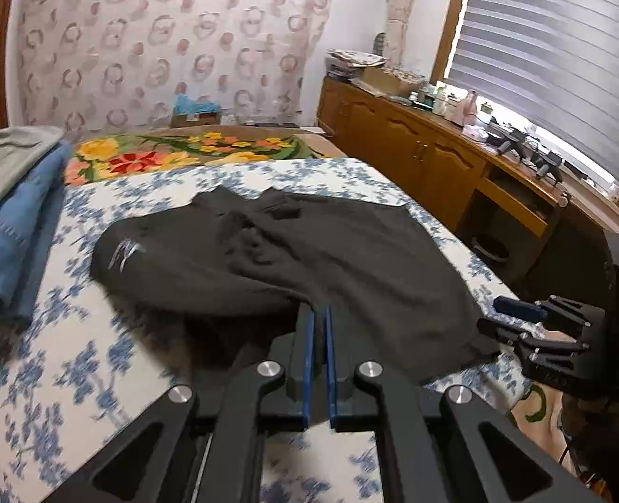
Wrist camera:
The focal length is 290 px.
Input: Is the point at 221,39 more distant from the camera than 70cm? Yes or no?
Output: Yes
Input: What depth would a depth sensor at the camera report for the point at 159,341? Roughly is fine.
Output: 20cm
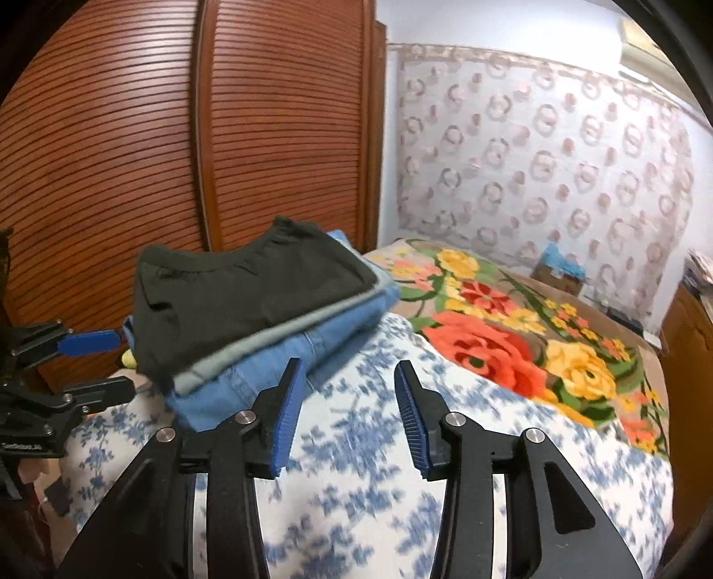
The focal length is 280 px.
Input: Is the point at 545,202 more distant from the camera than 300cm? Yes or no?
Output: No
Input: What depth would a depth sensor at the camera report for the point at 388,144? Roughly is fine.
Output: 193cm
